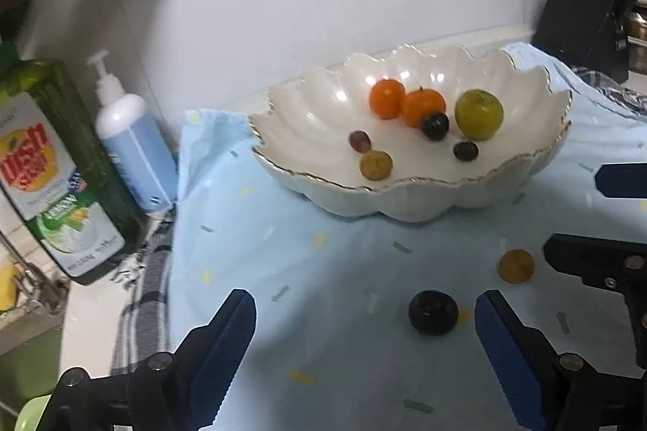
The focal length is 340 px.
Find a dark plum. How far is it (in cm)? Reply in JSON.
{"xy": [433, 313], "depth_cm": 17.3}
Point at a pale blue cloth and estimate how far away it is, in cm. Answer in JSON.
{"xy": [345, 380], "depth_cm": 16.7}
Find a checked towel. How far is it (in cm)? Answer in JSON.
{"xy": [140, 325], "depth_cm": 20.3}
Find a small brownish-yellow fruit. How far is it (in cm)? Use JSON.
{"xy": [515, 265], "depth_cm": 19.0}
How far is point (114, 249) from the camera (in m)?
0.26
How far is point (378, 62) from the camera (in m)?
0.39
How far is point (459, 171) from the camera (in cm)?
28.1
